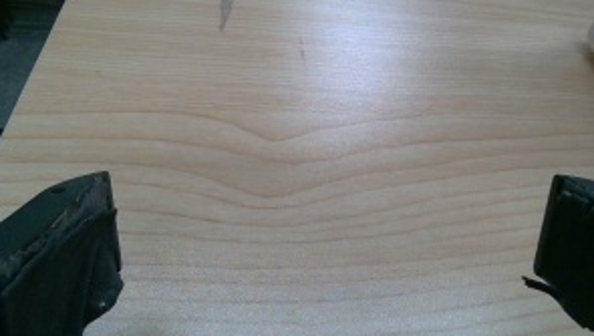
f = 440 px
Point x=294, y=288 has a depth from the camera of 5.2 inches.
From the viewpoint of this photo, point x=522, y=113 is 8.0 inches away.
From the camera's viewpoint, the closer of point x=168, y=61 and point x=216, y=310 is point x=216, y=310.
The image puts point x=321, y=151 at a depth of 6.7 inches.
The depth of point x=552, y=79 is 8.7 inches.
